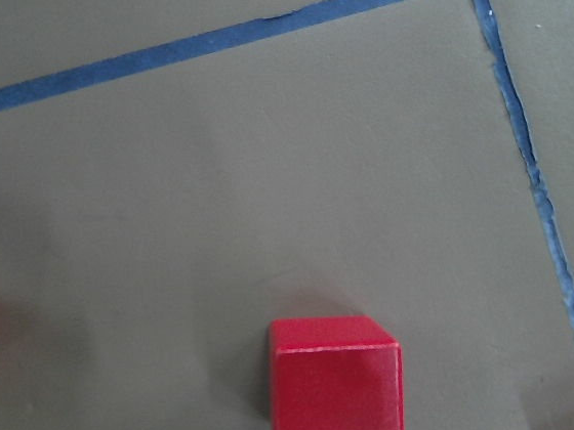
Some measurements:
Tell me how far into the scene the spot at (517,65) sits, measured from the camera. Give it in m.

0.238 metres

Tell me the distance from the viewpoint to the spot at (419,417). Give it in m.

0.231 metres

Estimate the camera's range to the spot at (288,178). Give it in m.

0.229 metres

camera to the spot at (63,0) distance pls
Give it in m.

0.222 metres

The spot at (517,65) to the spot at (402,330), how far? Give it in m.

0.146 metres

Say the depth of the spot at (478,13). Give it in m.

0.237 metres

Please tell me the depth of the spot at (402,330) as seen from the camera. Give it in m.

0.231 metres

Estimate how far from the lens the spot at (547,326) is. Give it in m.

0.237 metres

